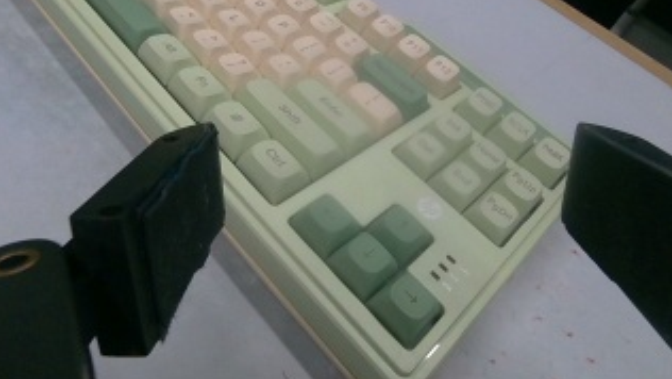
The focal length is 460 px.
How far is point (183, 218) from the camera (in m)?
0.079
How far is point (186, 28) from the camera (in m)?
0.204
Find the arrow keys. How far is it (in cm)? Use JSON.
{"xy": [364, 254], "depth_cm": 15.1}
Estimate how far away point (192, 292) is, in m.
0.154
